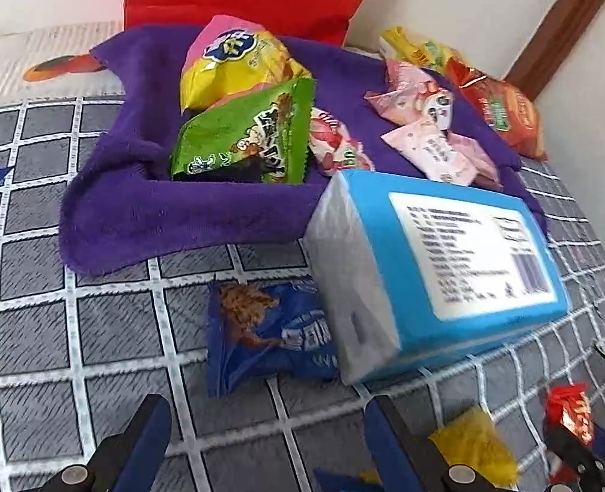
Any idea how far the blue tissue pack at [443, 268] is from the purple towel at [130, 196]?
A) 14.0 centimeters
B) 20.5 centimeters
A
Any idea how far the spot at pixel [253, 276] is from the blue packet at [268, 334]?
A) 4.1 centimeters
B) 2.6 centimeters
A
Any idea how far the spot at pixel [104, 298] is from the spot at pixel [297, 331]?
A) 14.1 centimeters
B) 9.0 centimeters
B
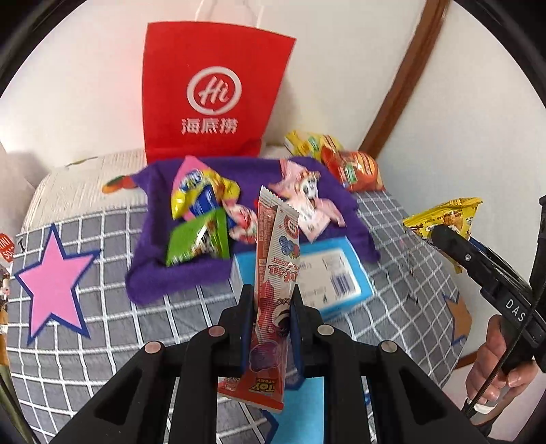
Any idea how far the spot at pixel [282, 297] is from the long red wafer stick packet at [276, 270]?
1.4 centimeters
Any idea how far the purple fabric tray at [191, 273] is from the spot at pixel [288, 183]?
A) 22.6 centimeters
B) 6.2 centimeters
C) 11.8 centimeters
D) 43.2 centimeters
A
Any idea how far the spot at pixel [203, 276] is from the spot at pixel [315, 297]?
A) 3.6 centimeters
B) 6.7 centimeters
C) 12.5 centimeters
C
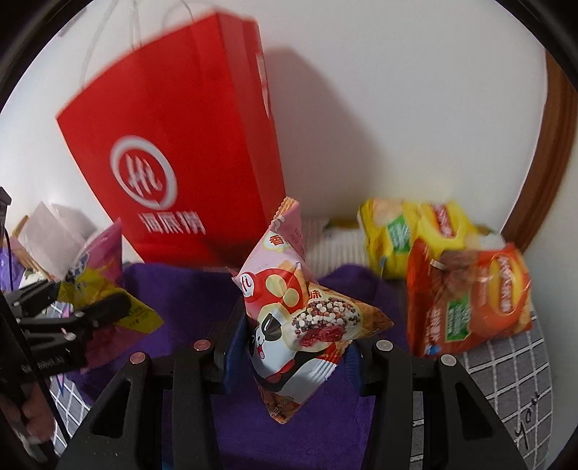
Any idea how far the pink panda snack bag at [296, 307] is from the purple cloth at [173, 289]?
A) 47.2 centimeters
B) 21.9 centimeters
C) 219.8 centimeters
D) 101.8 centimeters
B
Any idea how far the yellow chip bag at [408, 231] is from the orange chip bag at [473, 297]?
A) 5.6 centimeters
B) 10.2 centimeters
B
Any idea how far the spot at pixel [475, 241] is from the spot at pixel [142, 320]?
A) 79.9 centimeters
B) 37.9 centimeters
B
